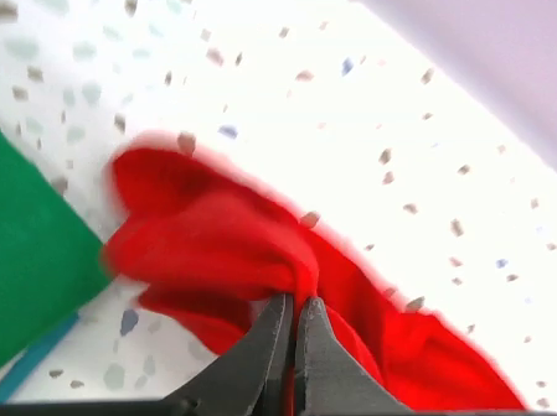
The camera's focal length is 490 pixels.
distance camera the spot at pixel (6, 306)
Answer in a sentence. The range from the camera to the spot at pixel (6, 306) is 310 mm.
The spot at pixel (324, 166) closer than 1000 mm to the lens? Yes
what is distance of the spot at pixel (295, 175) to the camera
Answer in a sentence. Seen from the camera, the spot at pixel (295, 175) lies at a depth of 461 mm.
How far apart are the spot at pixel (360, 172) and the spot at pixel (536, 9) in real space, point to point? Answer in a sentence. Measured in 3D, the distance from the spot at pixel (360, 172) to the spot at pixel (536, 9) is 240 mm.
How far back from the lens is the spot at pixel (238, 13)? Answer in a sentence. From the lens, the spot at pixel (238, 13) is about 479 mm away.
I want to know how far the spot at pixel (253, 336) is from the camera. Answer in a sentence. The picture puts the spot at pixel (253, 336) at a depth of 107 mm.
